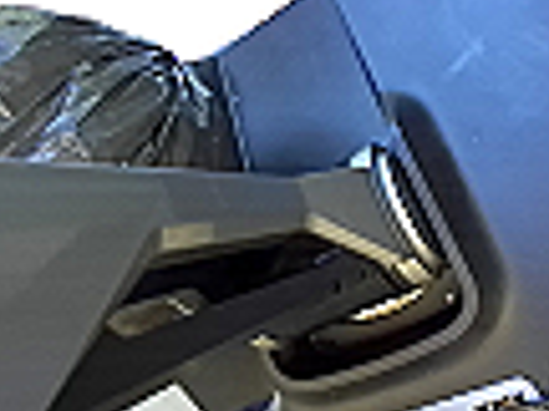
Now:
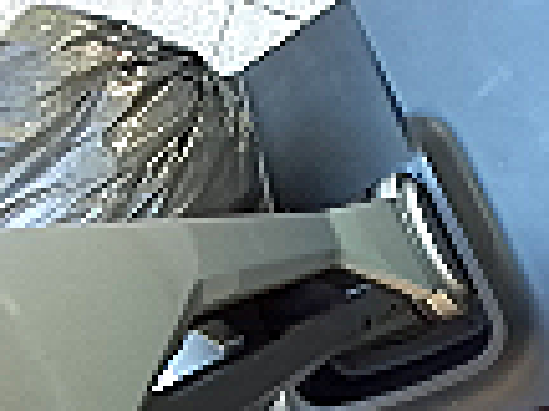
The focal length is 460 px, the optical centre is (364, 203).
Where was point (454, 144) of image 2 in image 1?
[428, 117]
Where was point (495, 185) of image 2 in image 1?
[467, 156]
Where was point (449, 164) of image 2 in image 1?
[423, 138]
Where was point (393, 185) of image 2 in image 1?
[368, 157]
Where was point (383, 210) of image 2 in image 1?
[356, 179]
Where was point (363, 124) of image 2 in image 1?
[340, 102]
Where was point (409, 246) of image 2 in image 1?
[379, 212]
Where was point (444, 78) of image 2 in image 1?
[418, 54]
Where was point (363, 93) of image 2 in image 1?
[340, 72]
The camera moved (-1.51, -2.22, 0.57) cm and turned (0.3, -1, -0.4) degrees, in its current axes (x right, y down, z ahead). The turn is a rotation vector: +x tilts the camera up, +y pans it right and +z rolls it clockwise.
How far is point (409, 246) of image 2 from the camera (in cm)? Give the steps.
In image 1: (379, 212)
Lens distortion: small
Without the rotation = (379, 212) rotated by (-0.3, 1, 0.4) degrees = (387, 215)
Shift in y = 215 - 246 = -31 px
Pixels from centre = 215 - 203 = 12 px
Depth = (focal length * move down - pixels from centre * move ahead) / shift = (460 * (-2.22) - 12 * 0.57) / (-31) = (-1021.2 - 6.84) / (-31) = -1028.04 / (-31) = 33.2 cm
